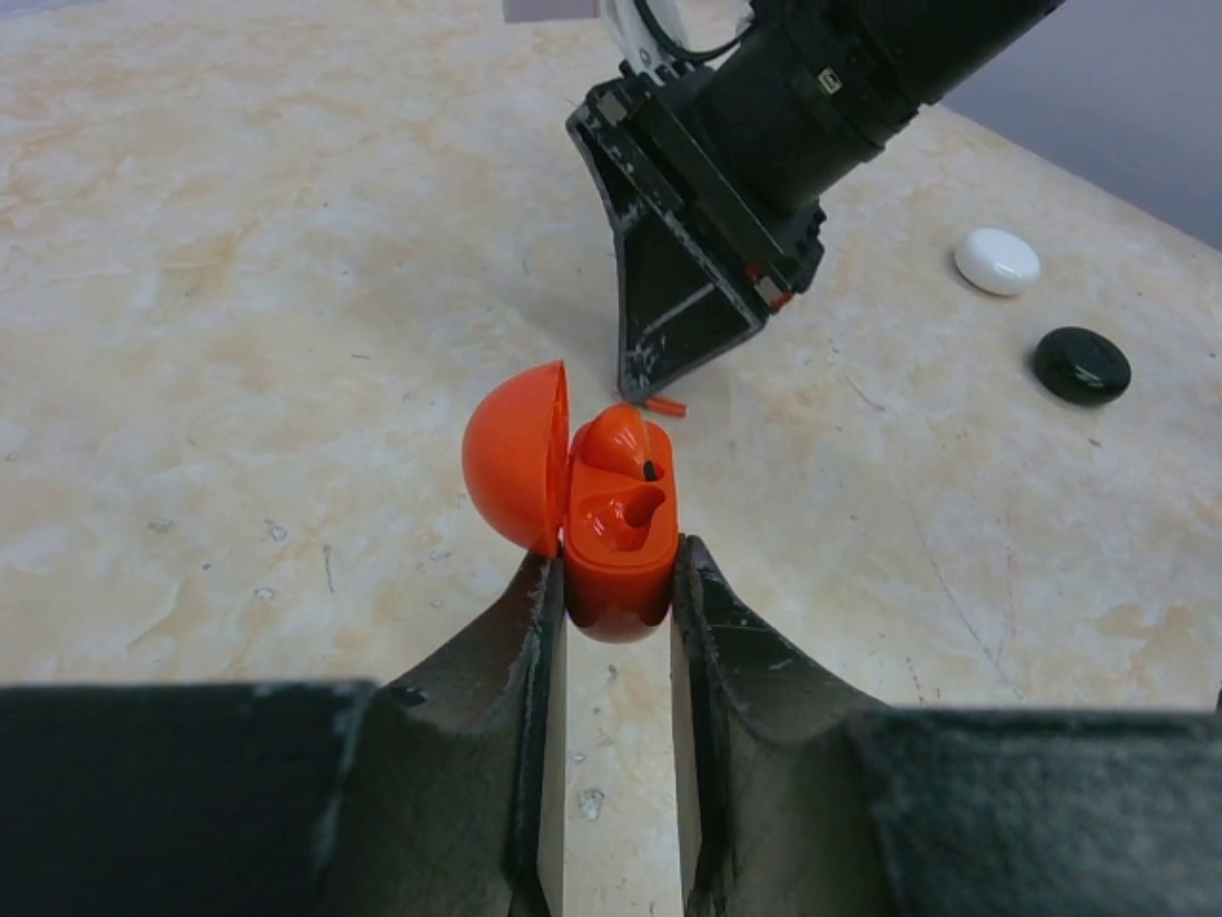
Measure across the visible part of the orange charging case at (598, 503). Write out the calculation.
Physical span ~ 4.6 cm
Endpoints: (497, 388), (669, 585)
Apparent span = sqrt((669 - 497)**2 + (585 - 388)**2) = 262 px
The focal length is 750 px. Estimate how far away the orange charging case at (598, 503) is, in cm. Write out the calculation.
Distance = focal length * physical span / apparent span = 750 * 4.6 / 262 = 13.2 cm
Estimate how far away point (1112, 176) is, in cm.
60.5
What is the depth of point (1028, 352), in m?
0.417
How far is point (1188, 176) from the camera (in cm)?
57.8
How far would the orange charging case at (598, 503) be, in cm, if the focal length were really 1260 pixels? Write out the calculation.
Distance = focal length * physical span / apparent span = 1260 * 4.6 / 262 = 22.1 cm
